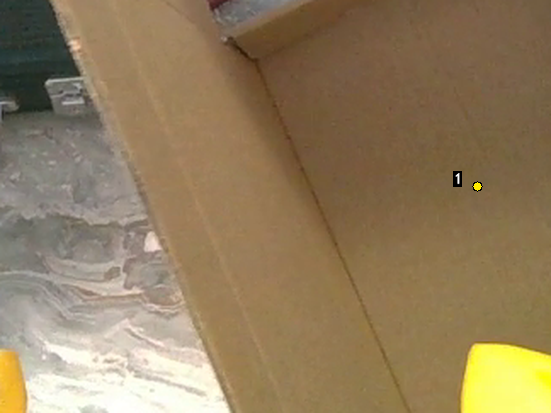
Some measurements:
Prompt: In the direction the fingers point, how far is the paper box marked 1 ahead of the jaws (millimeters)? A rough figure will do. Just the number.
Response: 194

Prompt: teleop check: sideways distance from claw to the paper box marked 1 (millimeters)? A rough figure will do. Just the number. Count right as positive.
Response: +107

